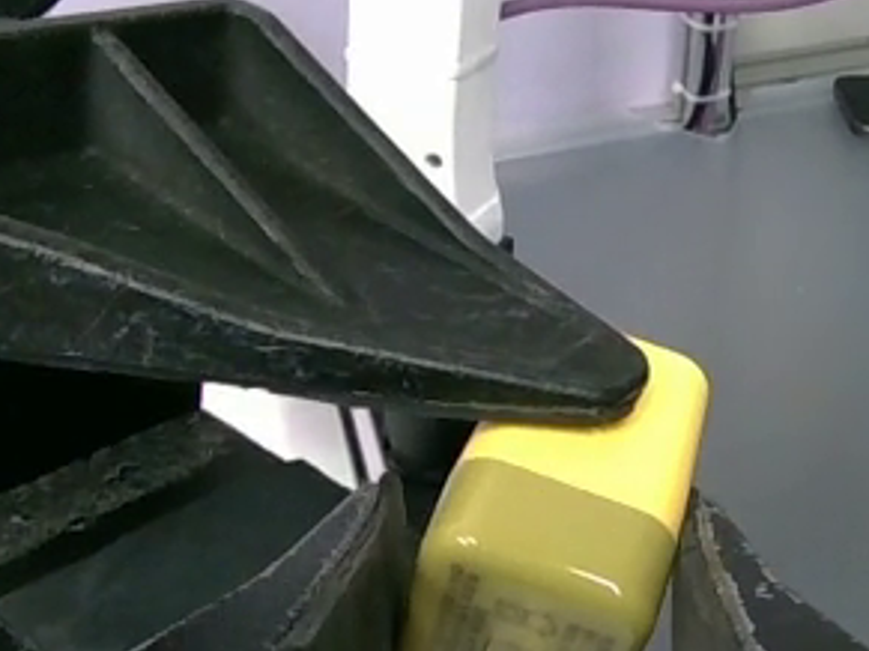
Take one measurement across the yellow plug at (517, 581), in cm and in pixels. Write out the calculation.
True size ≈ 2.6 cm
Edge pixels: (423, 555), (655, 621)
Size in the image = √((655 - 423)² + (621 - 555)²) = 241 px
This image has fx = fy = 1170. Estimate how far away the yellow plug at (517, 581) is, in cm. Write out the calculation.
Depth = focal length × true size / size in the image = 1170 × 2.6 / 241 = 12.6 cm
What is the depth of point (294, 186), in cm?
15.1
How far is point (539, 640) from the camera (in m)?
0.126
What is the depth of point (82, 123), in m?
0.144
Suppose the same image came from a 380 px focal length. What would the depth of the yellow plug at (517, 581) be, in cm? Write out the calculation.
Depth = focal length × true size / size in the image = 380 × 2.6 / 241 = 4.1 cm
